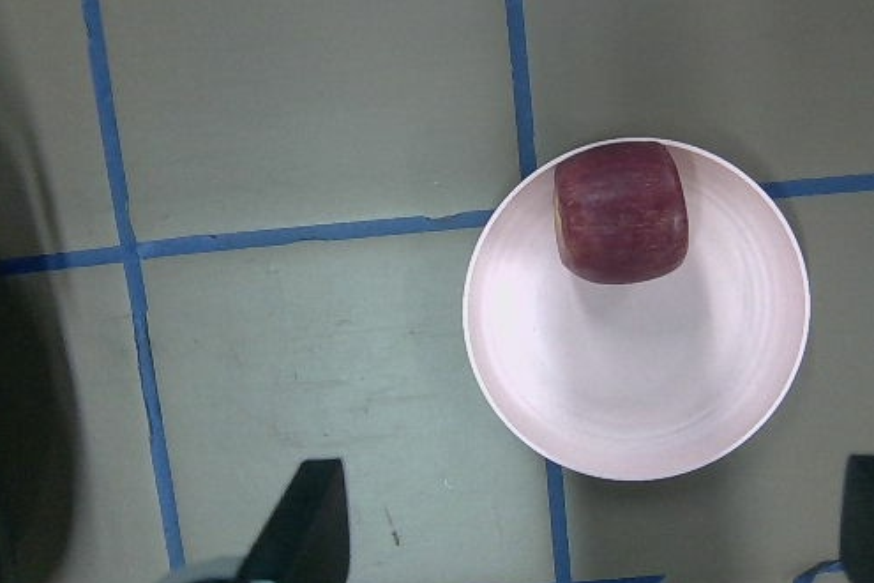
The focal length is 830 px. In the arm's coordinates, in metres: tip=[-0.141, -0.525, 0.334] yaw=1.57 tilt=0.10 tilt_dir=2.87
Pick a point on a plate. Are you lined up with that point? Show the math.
Plate: pixel (645, 387)
Spot straight below the gripper: (551, 282)
Gap right in the image ≈ 0.056 m
Gap up in the image ≈ -0.066 m
Image right, in the arm's axes = (cos(yaw), sin(yaw)) = (cos(1.57), sin(1.57)) = (0.001, 1.000)
Image up, in the arm's axes = (-sin(yaw), cos(yaw)) = (-1.000, 0.001)
Move = gap right × image right + gap up × image up = 0.056 × (0.001, 1.000) + (-0.066) × (-1.000, 0.001) = (0.066, 0.056) m
Goal = tip + move = (-0.141, -0.525) + (0.066, 0.056) = (-0.075, -0.469) m
Length of the move = √(0.066² + 0.056²) = 0.087 m
Lined up (within 0.02 m)? 0.087 ≥ 0.02, so no
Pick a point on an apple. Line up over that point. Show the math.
Apple: pixel (618, 214)
Spot straight below the gripper: (551, 282)
Gap right in the image ≈ 0.032 m
Gap up in the image ≈ 0.042 m
Image right, in the arm's axes = (cos(yaw), sin(yaw)) = (cos(1.57), sin(1.57)) = (0.001, 1.000)
Image up, in the arm's axes = (-sin(yaw), cos(yaw)) = (-1.000, 0.001)
Move = gap right × image right + gap up × image up = 0.032 × (0.001, 1.000) + 0.042 × (-1.000, 0.001) = (-0.042, 0.032) m
Goal = tip + move = (-0.141, -0.525) + (-0.042, 0.032) = (-0.183, -0.493) m
Length of the move = √((-0.042)² + 0.032²) = 0.053 m
Lined up before the move (within 0.02 m)? 0.053 ≥ 0.02, so no
